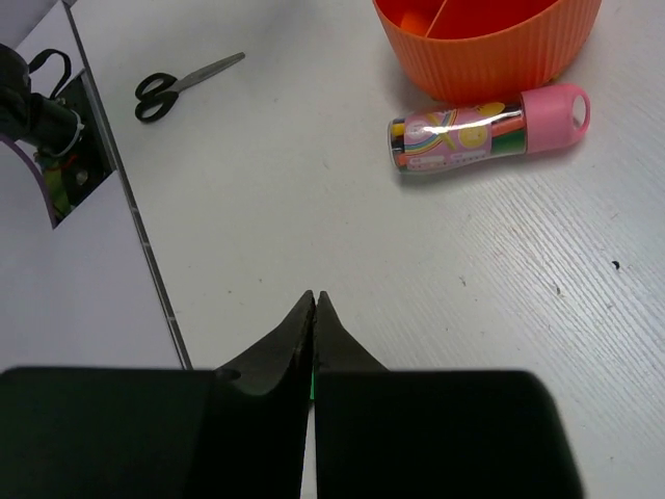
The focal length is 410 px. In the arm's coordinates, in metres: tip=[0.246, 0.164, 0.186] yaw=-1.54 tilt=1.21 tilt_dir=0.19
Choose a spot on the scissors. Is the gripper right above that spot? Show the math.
Scissors: at (164, 94)
Where the gripper would land: (417, 340)
Error right in the image ≈ -0.285 m
Error up in the image ≈ 0.296 m
Image right, in the arm's axes = (cos(yaw), sin(yaw)) = (cos(-1.54), sin(-1.54)) = (0.031, -1.000)
Image up, in the arm's axes = (-sin(yaw), cos(yaw)) = (1.000, 0.031)
Move = error right × image right + error up × image up = -0.285 × (0.031, -1.000) + 0.296 × (1.000, 0.031) = (0.287, 0.294) m
Goal = tip + move = (0.246, 0.164) + (0.287, 0.294) = (0.533, 0.458) m
Length of the move = √(0.287² + 0.294²) = 0.411 m
Lined up (within 0.02 m)? 0.411 ≥ 0.02, so no
